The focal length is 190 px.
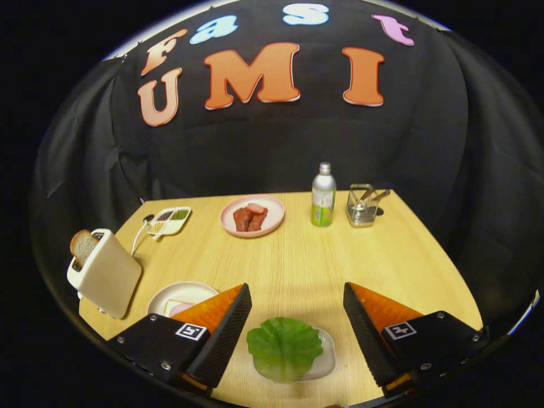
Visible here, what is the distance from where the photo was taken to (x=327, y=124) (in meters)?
0.554

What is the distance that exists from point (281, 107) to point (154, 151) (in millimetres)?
693

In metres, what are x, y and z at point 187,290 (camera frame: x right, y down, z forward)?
(-0.197, 0.214, 0.340)

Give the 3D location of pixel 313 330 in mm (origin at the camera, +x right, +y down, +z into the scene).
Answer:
(58, 235, 231)

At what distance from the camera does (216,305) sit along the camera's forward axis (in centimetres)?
10.6

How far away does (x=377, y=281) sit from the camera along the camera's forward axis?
1.059 ft

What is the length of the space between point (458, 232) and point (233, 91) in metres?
1.144

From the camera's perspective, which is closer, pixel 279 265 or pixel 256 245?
pixel 279 265

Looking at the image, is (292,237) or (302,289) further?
(292,237)

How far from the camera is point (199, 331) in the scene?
6.8 centimetres

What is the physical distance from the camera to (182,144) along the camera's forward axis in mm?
734

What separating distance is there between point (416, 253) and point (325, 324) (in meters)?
0.319

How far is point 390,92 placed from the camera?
0.426 m

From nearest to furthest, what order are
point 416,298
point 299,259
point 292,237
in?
point 416,298 → point 299,259 → point 292,237

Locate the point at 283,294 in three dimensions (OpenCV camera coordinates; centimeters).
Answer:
(1.7, 21.1, 33.8)

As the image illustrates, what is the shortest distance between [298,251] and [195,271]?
26.9cm

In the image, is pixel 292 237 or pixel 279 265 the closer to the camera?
pixel 279 265

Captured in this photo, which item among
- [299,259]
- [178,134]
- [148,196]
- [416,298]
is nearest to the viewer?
[416,298]

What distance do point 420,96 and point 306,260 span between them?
756mm

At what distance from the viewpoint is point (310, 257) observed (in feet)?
1.385

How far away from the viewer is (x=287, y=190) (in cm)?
76.3

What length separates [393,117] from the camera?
0.478 meters

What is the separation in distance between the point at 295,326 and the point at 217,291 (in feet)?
0.628
